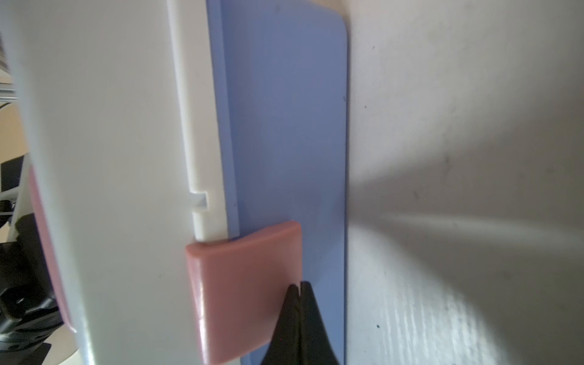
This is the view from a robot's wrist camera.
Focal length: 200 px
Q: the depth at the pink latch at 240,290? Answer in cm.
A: 8.3
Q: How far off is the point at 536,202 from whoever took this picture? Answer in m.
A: 0.053
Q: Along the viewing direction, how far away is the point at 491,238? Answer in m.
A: 0.062
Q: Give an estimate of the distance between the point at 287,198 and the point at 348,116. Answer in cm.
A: 5.4
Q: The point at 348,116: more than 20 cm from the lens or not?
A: no
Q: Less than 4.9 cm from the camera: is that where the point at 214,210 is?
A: no
